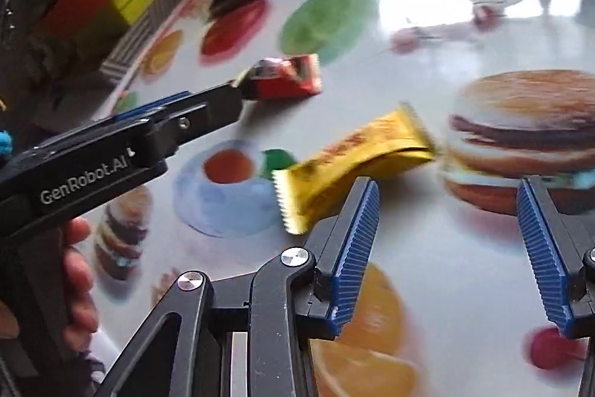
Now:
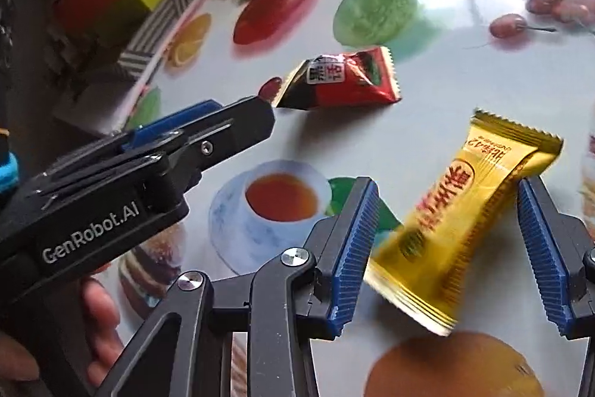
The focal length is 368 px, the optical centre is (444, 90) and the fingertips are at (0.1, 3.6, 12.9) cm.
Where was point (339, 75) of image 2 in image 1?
[275, 73]
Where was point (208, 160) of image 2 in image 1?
[184, 135]
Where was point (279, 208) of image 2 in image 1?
[226, 174]
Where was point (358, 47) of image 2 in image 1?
[295, 54]
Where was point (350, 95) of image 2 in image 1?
[283, 88]
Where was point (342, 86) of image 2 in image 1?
[277, 82]
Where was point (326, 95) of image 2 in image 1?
[265, 88]
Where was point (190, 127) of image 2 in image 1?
[171, 105]
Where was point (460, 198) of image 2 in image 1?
[341, 160]
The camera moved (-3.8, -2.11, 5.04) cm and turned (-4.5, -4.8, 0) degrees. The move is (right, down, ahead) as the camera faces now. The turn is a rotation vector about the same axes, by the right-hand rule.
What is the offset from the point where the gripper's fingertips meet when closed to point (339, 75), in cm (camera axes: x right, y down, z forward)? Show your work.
In image 1: (275, 73)
Lens distortion: significant, but it mostly cancels in the depth
With the camera's turn undone = (275, 73) rotated by (4.5, 4.8, 0) degrees = (310, 45)
Shift in y = 45 - 75 = -30 px
Pixels from centre = 45 - 90 = -45 px
Depth = (focal length × move down - pixels from centre × move ahead) / shift = (368 × (-2.11) - (-45) × 5.04) / (-30) = (-776.48 - (-226.8)) / (-30) = -549.68 / (-30) = 18.3 cm
Right of the camera ≈ -5.4 cm
Down from the camera ≈ -0.8 cm
From the fingertips = (right, down, depth) - fingertips = (-5.4, -0.8, 18.3) - (0.1, 3.6, 12.9) = (-5.5, -4.4, 5.4) cm
If I closed now, would that point be between the fingertips? no
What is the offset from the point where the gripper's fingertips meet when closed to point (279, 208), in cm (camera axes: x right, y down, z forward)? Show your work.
In image 1: (226, 174)
Lens distortion: significant, but it mostly cancels in the depth
With the camera's turn undone = (226, 174) rotated by (4.5, 4.8, 0) degrees = (268, 141)
Shift in y = 141 - 208 = -67 px
Pixels from centre = 141 - 90 = 51 px
Depth = (focal length × move down - pixels from centre × move ahead) / shift = (368 × (-2.11) - 51 × 5.04) / (-67) = (-776.48 - 257.04) / (-67) = -1033.52 / (-67) = 15.4 cm
Right of the camera ≈ -7.8 cm
Down from the camera ≈ 5.5 cm
From the fingertips = (right, down, depth) - fingertips = (-7.8, 5.5, 15.4) - (0.1, 3.6, 12.9) = (-7.9, 1.9, 2.5) cm
If I closed now, would that point be between the fingertips? no
